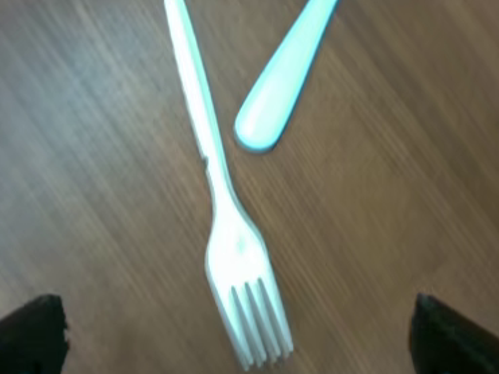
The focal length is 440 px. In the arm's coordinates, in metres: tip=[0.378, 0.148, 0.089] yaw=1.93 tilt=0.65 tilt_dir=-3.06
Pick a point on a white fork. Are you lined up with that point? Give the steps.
White fork: pixel (241, 276)
Where the gripper would land, going straight down: (191, 275)
Offset right in the image ≈ 0.021 m
Offset up in the image ≈ 0.000 m
Image right, in the arm's axes = (cos(yaw), sin(yaw)) = (cos(1.93), sin(1.93)) = (-0.352, 0.936)
Image up, in the arm's axes = (-sin(yaw), cos(yaw)) = (-0.936, -0.352)
Move = offset right * image right + offset up * image up = 0.021 * (-0.352, 0.936) + 0.000 * (-0.936, -0.352) = (-0.007, 0.020) m
Goal = tip + move = (0.378, 0.148) + (-0.007, 0.020) = (0.371, 0.168) m
Length of the move = sqrt((-0.007)^2 + 0.020^2) = 0.021 m
Lined up (within 0.02 m)? 0.021 >= 0.02, so no
